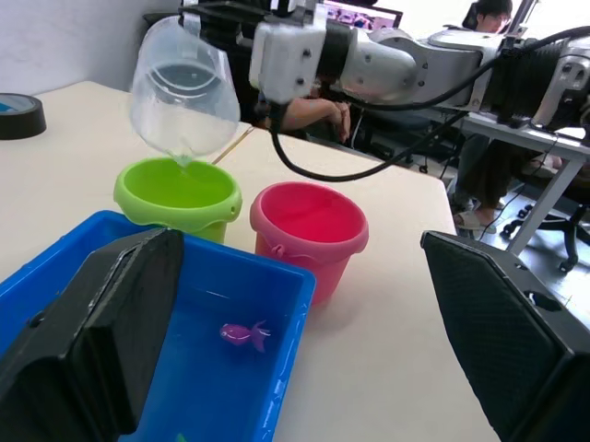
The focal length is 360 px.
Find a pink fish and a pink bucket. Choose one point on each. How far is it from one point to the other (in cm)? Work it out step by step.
Pink fish: at (238, 335), depth ≈ 30.6 cm
Pink bucket: at (328, 220), depth ≈ 39.6 cm
Gap in the image plane ≈ 12.9 cm
Depth gap = 39.6 - 30.6 = 9.0 cm
Straight-line distance = sqrt(gap in the image plane^2 + depth gap^2) = sqrt(12.9^2 + 9.0^2) = 15.7 cm
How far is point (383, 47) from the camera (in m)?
0.277
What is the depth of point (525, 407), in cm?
6.1
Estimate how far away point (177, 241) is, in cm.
9.5
